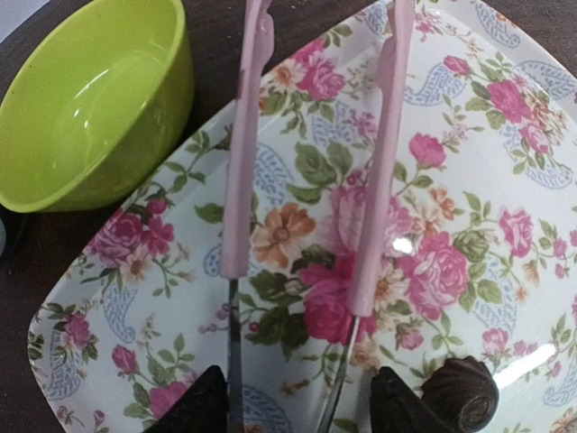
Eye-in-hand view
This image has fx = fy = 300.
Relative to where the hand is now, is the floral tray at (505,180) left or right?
Right

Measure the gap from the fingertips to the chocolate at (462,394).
5.5 centimeters

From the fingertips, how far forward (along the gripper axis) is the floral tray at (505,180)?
4.1 centimeters

